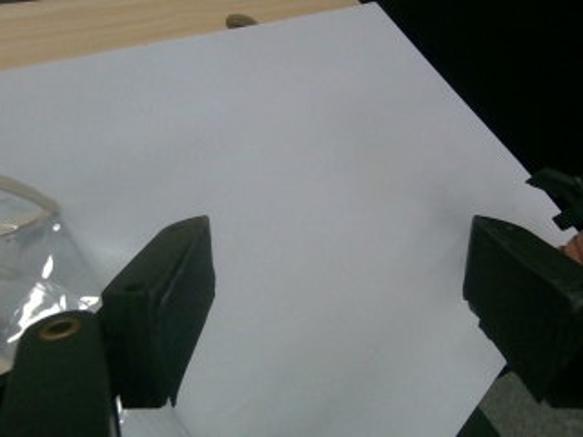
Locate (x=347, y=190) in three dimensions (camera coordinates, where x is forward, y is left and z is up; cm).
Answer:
(43.9, -6.2, 3.1)

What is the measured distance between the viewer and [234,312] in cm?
33.5

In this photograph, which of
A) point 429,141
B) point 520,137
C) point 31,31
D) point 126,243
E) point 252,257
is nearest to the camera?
point 126,243

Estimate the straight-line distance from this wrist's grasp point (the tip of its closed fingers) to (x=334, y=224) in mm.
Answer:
300

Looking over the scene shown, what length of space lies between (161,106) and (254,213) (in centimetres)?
14.3

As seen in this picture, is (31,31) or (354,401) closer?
(354,401)

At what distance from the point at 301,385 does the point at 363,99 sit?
360mm

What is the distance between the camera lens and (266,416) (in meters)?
0.309

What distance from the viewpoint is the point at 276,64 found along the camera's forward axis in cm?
48.3

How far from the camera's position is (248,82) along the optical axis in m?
0.454

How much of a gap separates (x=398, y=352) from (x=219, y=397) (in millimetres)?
173

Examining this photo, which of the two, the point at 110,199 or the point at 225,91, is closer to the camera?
the point at 110,199

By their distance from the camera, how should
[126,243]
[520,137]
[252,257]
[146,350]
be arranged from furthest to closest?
[520,137] > [252,257] > [126,243] > [146,350]

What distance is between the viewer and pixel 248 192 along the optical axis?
39.1 centimetres

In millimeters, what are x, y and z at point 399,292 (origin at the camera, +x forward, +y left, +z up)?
(406, -112, -76)

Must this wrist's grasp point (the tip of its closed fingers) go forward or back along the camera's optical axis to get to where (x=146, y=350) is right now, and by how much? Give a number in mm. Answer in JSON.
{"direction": "back", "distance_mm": 49}

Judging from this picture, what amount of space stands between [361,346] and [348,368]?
0.97 inches

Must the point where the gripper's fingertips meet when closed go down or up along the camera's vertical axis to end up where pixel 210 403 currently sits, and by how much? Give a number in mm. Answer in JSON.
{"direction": "down", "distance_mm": 132}

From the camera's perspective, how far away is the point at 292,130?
0.447m

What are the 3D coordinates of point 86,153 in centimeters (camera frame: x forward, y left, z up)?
(34.7, 17.8, 5.6)

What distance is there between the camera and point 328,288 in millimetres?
377

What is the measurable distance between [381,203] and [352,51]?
0.788ft

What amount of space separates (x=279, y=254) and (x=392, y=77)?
0.339 meters

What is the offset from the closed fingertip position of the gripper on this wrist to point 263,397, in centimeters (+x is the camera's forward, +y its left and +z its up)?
(20.0, 3.5, -13.5)

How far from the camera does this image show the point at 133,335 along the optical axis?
0.064 meters

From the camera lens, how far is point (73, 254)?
1.011 ft

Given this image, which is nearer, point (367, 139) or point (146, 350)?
point (146, 350)
